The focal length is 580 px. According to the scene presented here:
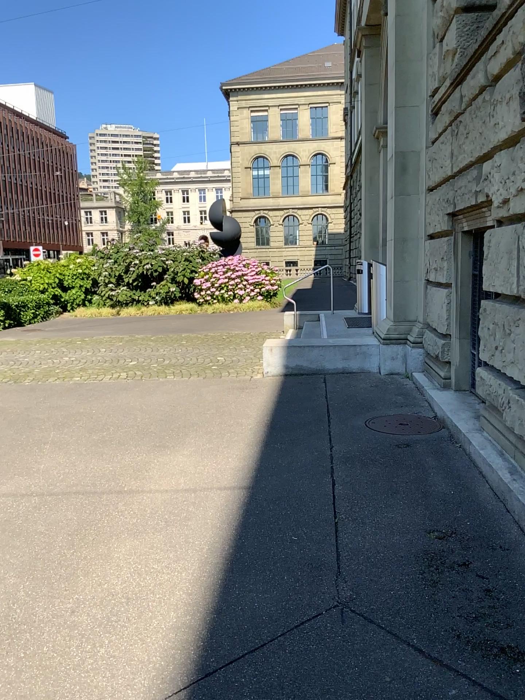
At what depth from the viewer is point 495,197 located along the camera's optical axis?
4000mm

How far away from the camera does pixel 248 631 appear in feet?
7.82

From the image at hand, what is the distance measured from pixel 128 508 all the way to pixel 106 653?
1351mm

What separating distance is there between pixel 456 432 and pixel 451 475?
28.7 inches

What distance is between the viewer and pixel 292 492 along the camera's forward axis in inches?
148

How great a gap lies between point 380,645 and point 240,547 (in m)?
1.00

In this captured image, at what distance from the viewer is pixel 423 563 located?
9.28ft

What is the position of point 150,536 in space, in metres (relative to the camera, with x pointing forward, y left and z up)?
(3.23, 0.62, -1.07)

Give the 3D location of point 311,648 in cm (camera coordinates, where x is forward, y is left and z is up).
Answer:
(226, -20, -119)

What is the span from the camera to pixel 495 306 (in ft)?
13.4

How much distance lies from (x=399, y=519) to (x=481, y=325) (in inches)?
69.0

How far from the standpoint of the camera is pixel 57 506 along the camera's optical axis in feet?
12.1

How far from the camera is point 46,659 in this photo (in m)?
2.26

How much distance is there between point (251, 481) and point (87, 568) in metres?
1.37

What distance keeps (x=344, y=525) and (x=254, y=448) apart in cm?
152

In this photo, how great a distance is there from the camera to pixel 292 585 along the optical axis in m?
2.71

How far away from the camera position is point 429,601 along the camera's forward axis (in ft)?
8.28

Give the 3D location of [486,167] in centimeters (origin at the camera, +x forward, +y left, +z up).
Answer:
(419, -162, 126)
